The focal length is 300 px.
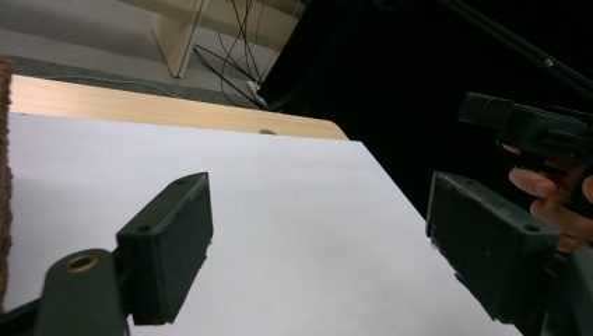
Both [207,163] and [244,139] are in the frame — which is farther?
[244,139]

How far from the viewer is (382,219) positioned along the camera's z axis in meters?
0.540

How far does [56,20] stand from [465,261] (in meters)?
2.148

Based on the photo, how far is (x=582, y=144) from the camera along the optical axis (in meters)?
0.177

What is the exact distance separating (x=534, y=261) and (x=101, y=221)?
326 mm

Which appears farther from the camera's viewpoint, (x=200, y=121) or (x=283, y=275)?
(x=200, y=121)

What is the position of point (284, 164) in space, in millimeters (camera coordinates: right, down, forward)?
(-20, -6, 504)

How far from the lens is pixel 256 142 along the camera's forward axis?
508 mm

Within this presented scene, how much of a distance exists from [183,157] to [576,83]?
3.701 ft

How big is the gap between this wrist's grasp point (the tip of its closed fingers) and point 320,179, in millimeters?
416

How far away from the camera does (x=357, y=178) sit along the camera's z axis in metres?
0.597

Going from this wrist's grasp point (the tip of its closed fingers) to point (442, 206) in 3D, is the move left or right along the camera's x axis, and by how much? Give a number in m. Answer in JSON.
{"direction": "right", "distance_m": 0.030}

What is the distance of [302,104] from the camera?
1608 mm

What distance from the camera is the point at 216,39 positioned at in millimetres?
2336

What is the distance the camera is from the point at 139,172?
34.6 cm

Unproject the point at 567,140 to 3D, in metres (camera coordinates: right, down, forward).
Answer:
(0.159, -0.016, 0.178)

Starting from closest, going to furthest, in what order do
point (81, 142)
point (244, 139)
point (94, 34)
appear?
point (81, 142)
point (244, 139)
point (94, 34)

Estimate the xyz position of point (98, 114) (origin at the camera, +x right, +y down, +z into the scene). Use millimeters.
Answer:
(-263, -72, 401)

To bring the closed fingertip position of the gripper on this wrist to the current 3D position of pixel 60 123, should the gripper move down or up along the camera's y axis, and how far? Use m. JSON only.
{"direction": "up", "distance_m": 0.057}

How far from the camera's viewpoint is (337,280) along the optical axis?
38.4 cm

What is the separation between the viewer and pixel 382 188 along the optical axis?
0.623 meters

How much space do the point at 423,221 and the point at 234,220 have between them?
1.355ft

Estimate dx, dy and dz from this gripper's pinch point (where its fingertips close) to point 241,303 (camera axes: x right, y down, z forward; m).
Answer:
(-0.064, 0.126, 0.186)

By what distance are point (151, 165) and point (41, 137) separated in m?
0.108

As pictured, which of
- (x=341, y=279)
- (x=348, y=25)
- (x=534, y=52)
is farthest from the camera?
(x=348, y=25)

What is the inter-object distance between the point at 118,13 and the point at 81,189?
217.3 centimetres

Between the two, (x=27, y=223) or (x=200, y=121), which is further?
(x=200, y=121)
